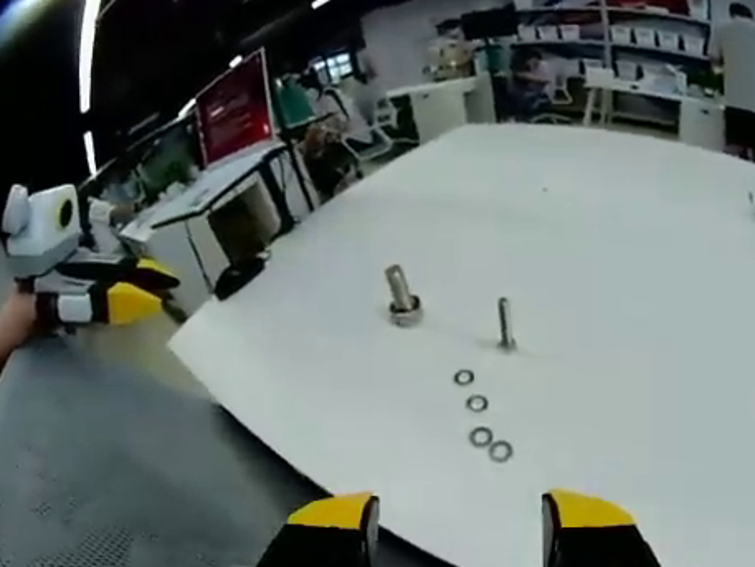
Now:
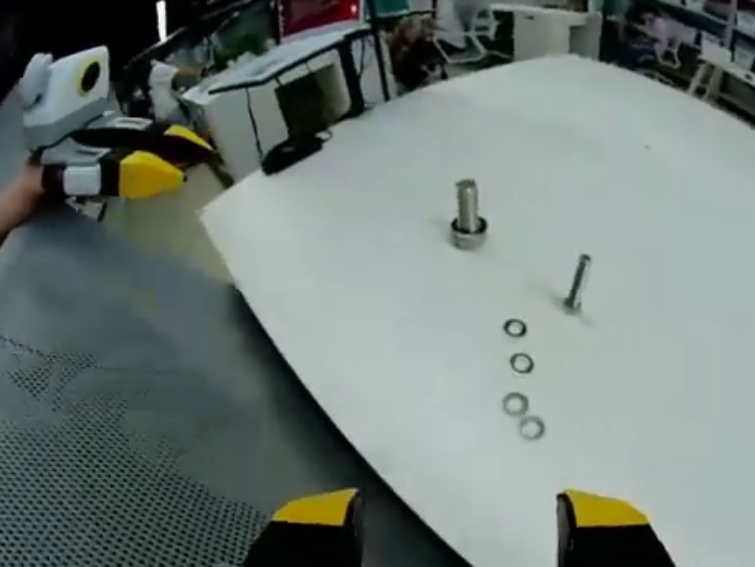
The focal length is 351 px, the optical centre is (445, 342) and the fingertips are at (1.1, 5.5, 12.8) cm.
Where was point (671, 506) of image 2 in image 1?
[654, 484]
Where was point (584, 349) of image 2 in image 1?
[531, 379]
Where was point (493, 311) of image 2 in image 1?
[441, 369]
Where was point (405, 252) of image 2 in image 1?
[356, 340]
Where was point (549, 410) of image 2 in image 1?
[511, 434]
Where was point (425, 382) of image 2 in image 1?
[398, 440]
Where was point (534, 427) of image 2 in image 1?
[503, 450]
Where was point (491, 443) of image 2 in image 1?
[468, 474]
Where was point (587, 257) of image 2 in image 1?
[505, 298]
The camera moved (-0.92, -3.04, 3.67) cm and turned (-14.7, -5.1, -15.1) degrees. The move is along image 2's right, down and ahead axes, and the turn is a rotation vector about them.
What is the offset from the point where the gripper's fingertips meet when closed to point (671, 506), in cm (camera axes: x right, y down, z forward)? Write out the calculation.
Same point in image 1: (654, 484)
Lens distortion: too large to triangulate
Estimated depth ~ 18.8 cm
Right of the camera ~ 15.8 cm
Down from the camera ~ 11.5 cm
Offset = (right, down, depth) - fingertips = (15.8, 11.5, 18.8) - (1.1, 5.5, 12.8) = (14.7, 6.0, 6.0) cm
Between the fingers? no
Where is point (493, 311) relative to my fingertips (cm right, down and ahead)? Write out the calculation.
Same point in image 1: (441, 369)
Lens distortion: small
With the camera's turn undone = (441, 369) rotated by (14.7, 5.1, 15.1) degrees = (477, 281)
Shift in y = 281 - 311 = -30 px
Pixels from centre = 281 - 342 = -61 px
Depth = (focal length * move down - pixels from centre * move ahead) / shift = (351 * (-3.04) - (-61) * 3.67) / (-30) = (-1067.04 - (-223.87)) / (-30) = -843.17 / (-30) = 28.1 cm
Right of the camera = (x - centre x) * depth / focal length = (493 - 445) * 28.1 / 351 = 3.8 cm
Down from the camera = (y - centre y) * depth / focal length = (311 - 342) * 28.1 / 351 = -2.5 cm
Offset = (right, down, depth) - fingertips = (3.8, -2.5, 28.1) - (1.1, 5.5, 12.8) = (2.7, -8.0, 15.3) cm
Between the fingers? no
